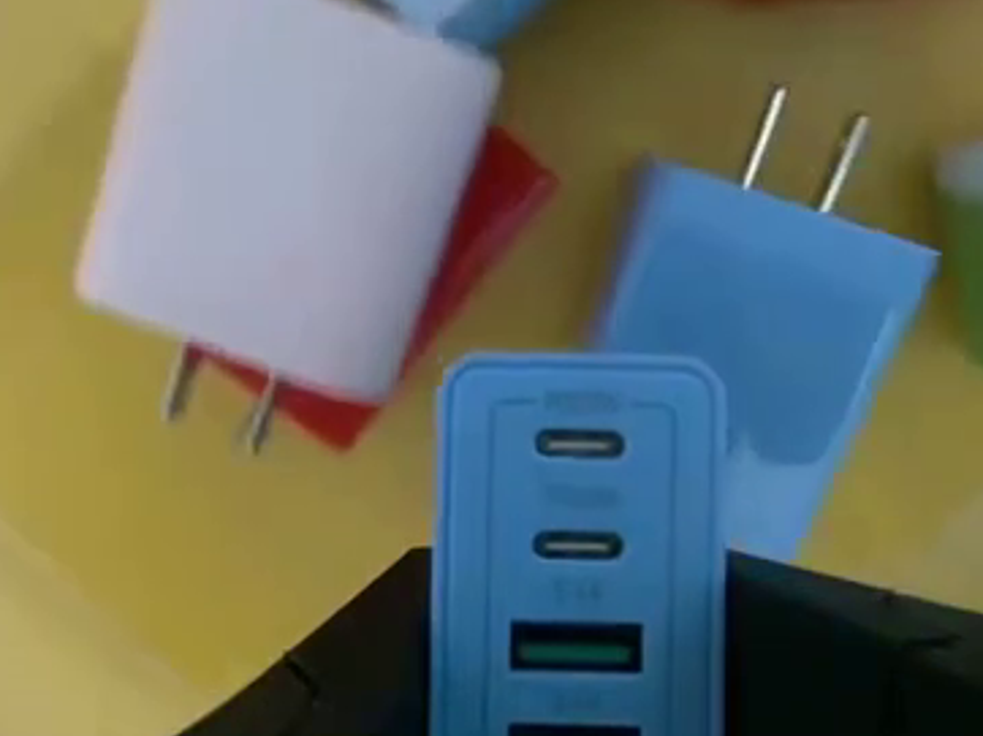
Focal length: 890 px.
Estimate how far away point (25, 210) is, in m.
0.158
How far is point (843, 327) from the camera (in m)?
0.129
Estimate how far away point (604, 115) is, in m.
0.147
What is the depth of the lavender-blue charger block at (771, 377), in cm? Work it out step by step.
True size: about 4.3 cm
Edge pixels: (600, 316), (866, 411)
Apparent size = sqrt((866 - 600)^2 + (411 - 316)^2) = 282 px
Depth = focal length * true size / apparent size = 890 * 4.3 / 282 = 13.6 cm
